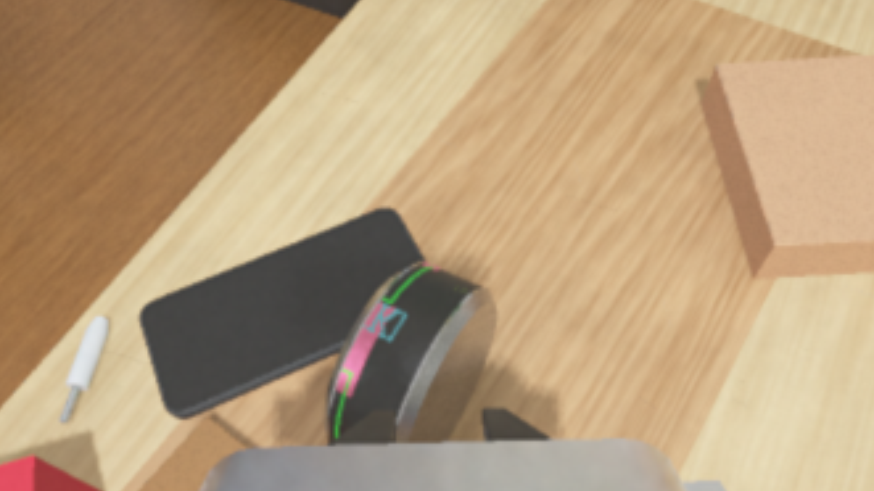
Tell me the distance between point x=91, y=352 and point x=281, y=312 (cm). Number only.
9.2

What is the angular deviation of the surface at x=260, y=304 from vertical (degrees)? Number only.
90

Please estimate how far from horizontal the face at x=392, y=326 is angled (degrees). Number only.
4

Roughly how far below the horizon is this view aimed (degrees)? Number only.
55

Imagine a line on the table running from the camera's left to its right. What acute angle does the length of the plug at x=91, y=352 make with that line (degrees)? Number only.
85

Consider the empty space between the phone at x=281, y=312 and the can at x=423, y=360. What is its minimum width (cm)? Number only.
1.7

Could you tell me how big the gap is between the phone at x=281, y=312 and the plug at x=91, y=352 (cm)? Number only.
1.6

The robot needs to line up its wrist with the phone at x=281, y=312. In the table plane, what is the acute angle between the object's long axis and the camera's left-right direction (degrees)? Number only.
25

